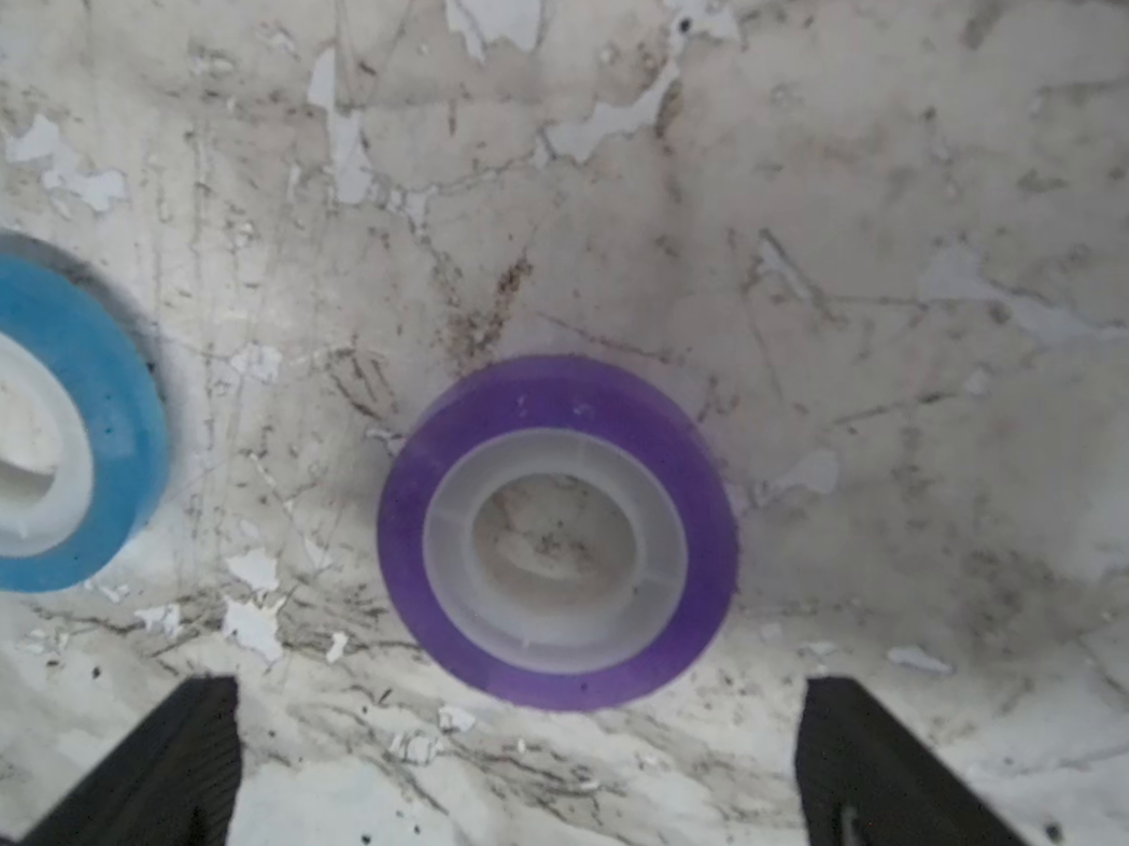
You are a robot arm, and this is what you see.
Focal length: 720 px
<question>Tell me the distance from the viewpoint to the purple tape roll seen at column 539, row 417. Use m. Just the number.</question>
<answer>0.100</answer>
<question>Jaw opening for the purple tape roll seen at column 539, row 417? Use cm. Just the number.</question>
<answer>5.2</answer>
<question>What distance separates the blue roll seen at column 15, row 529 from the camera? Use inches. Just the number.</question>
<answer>4.9</answer>
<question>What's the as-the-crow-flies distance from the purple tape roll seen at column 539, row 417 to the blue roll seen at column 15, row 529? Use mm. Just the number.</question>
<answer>93</answer>
